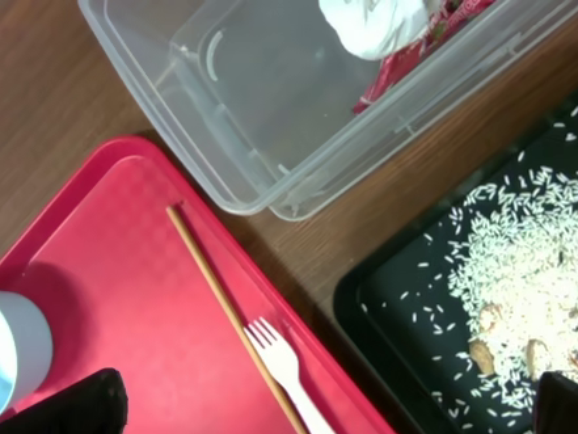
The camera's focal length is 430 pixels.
The along-axis distance from the fingertips to the red tray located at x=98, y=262 works out to 26cm.
The chopstick is at a depth of 35cm.
To line the gripper up with the chopstick, it needs to move 13cm to the left.
Relative to the end effector, the red tray falls on the left.
